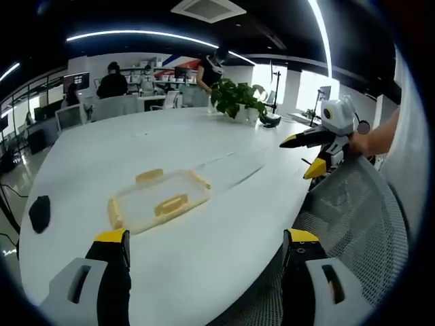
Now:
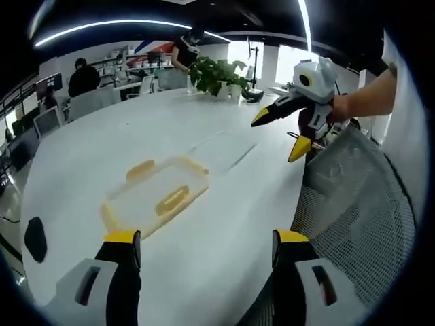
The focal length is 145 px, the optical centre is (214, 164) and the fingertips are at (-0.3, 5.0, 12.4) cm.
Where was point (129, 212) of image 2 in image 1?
[132, 209]
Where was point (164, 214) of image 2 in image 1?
[161, 215]
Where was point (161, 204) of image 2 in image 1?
[160, 206]
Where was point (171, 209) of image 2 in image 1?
[169, 212]
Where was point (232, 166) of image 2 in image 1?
[236, 184]
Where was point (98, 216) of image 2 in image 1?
[103, 208]
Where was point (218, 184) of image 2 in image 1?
[218, 198]
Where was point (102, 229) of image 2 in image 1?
[104, 218]
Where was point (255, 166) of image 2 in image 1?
[257, 186]
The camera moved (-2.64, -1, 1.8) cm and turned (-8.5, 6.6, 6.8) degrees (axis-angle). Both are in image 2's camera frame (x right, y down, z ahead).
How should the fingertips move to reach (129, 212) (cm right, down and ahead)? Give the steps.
Same point in image 1: (132, 209)
Lens distortion: too large to triangulate
Depth by eye ≈ 19.2 cm
Right of the camera ≈ -13.4 cm
Down from the camera ≈ 7.6 cm
From the fingertips = (right, down, depth) - fingertips = (-13.4, 7.6, 19.2) - (-0.3, 5.0, 12.4) = (-13.1, 2.6, 6.8) cm
If I closed now, would that point be between the fingertips? no
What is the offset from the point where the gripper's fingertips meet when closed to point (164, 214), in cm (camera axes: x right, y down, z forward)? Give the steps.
Same point in image 1: (161, 215)
Lens distortion: small
With the camera's turn undone = (161, 215) rotated by (8.5, -6.6, -6.8) degrees = (149, 200)
Parallax in x = 149 - 164 = -15 px
Pixels from centre = 149 - 214 = -65 px
Depth = (focal length * move right - pixels from centre * move ahead) / parallax = (145 * (-2.64) - (-65) * 1.8) / (-15) = (-382.8 - (-117)) / (-15) = -265.8 / (-15) = 17.7 cm
Right of the camera ≈ -6.7 cm
Down from the camera ≈ 6.7 cm
From the fingertips = (right, down, depth) - fingertips = (-6.7, 6.7, 17.7) - (-0.3, 5.0, 12.4) = (-6.4, 1.7, 5.3) cm
If I closed now, would that point be between the fingertips? no
